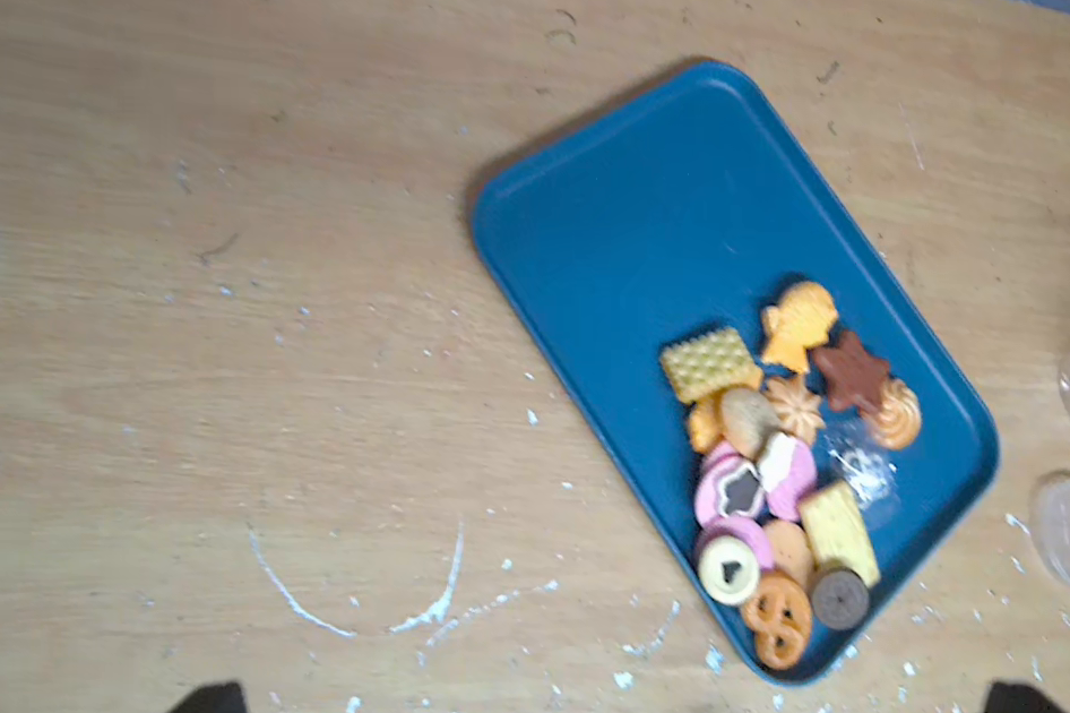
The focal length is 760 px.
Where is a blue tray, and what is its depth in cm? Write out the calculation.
Location: (646, 232)
Endpoints: (578, 129), (901, 585)
Apparent size = √((901 - 578)² + (585 - 129)²) = 559 px
Real size ≈ 31.2 cm
Distance = focal length · real size / apparent size = 760 · 31.2 / 559 = 42.4 cm
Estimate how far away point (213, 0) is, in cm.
42.5
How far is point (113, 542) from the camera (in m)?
0.34
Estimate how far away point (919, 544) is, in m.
0.45
